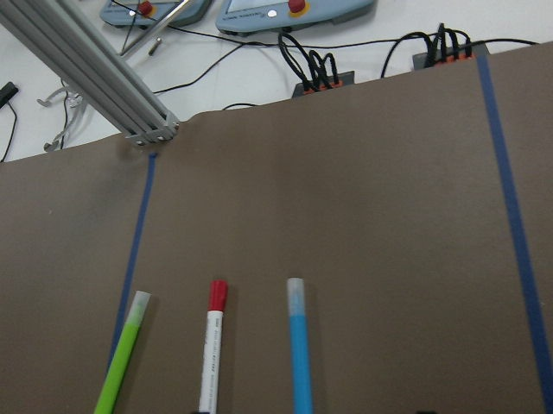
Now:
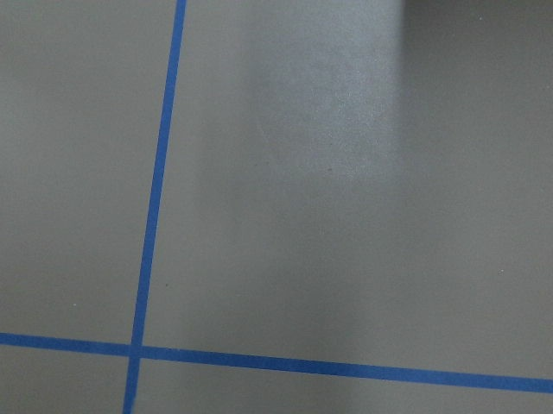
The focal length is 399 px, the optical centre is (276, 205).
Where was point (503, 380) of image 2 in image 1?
out of view
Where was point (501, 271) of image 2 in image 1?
out of view
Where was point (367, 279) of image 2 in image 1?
out of view
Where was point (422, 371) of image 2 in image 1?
out of view
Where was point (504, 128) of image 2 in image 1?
out of view
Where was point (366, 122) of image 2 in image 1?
out of view
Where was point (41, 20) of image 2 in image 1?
[306, 138]
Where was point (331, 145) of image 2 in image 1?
out of view
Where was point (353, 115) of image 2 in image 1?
out of view
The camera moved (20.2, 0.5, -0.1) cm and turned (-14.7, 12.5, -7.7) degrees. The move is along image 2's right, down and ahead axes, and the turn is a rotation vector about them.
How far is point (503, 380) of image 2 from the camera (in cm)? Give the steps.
Match in image 1: out of view, so can't triangulate
Depth by eye ≈ 31.0 cm
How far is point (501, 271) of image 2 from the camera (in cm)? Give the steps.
Match in image 1: out of view, so can't triangulate
Depth by eye ≈ 32.5 cm
